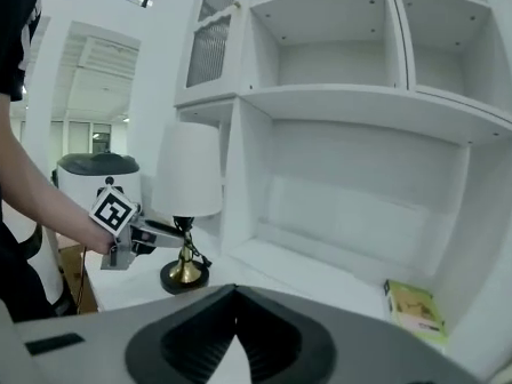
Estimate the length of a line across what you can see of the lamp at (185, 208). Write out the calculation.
Physical size ≈ 14.1 cm
Edge pixels: (152, 208), (221, 208)
Apparent size = 221 − 152 = 69 px
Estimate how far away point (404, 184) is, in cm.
42.6
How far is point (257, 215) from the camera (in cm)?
69.0
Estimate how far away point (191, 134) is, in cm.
29.9
